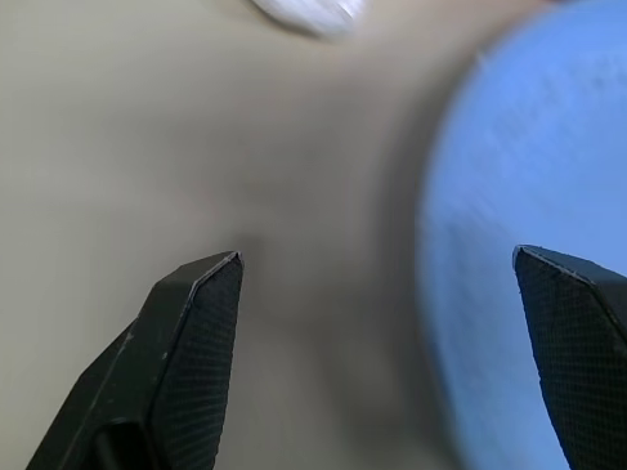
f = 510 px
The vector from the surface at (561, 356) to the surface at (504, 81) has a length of 0.09 m.
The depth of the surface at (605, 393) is 0.07 m.
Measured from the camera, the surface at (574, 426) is 0.08 m away.
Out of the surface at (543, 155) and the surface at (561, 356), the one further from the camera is the surface at (543, 155).
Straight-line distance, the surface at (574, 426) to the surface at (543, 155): 0.09 m.
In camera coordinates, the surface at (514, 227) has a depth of 0.14 m.
